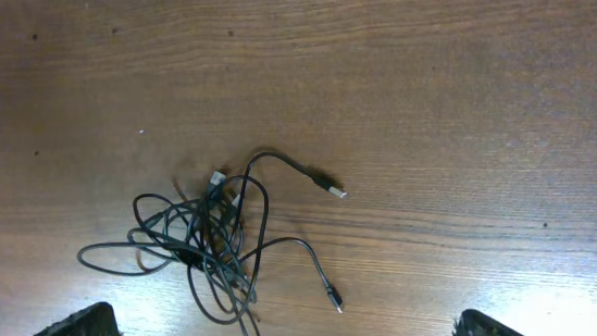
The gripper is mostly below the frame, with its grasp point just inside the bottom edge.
left or right from the jaws to the small plug @ 334,297 ... right
tool tip to the small plug @ 334,297 along axis (centimeters) ... 19.7
